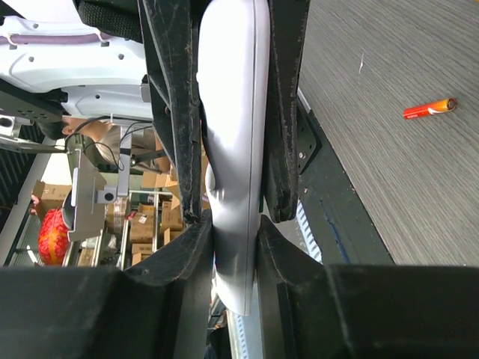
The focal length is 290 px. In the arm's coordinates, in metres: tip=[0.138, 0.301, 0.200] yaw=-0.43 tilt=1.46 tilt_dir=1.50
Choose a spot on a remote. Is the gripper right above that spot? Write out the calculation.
Remote: pixel (233, 134)
Going straight down, the gripper lands: right of the picture
Gap right in the picture ≈ 0.066 m (measured in the arm's xy plane; from this camera angle, the point appears left of the landing spot)
Gap up in the picture ≈ 0.009 m
Picture right, in the arm's axes = (cos(yaw), sin(yaw)) = (cos(-0.43), sin(-0.43)) = (0.909, -0.417)
Picture up, in the arm's axes = (-sin(yaw), cos(yaw)) = (0.417, 0.909)
Move = gap right * picture right + gap up * picture up = 0.066 * (0.909, -0.417) + 0.009 * (0.417, 0.909) = (0.064, -0.019) m
Goal = tip + move = (0.138, 0.301) + (0.064, -0.019) = (0.202, 0.282) m
Distance to move = sqrt(0.064^2 + (-0.019)^2) = 0.067 m
Lined up (within 0.02 m)? 0.067 >= 0.02, so no
